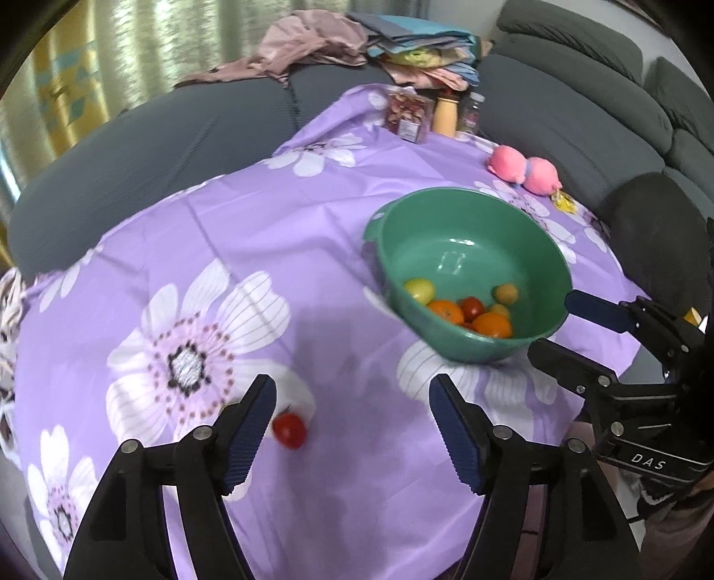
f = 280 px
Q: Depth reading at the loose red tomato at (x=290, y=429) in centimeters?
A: Approximately 19.4 centimeters
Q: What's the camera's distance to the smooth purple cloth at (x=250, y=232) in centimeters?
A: Approximately 34.4 centimeters
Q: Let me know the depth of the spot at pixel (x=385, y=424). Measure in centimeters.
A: Approximately 20.6 centimeters
